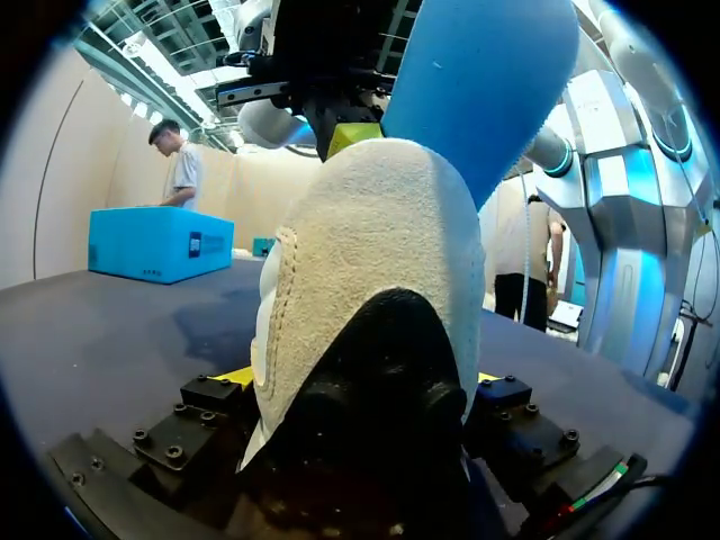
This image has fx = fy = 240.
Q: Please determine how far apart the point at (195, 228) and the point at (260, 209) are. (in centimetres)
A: 220 cm.
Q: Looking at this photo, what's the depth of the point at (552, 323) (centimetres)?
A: 148 cm.
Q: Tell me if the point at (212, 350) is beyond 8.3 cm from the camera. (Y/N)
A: Y.
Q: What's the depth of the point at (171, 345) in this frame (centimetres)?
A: 15 cm.
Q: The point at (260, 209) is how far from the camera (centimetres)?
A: 240 cm.
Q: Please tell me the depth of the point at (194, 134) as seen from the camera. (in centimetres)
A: 384 cm.
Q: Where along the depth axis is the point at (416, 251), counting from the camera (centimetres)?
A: 6 cm.
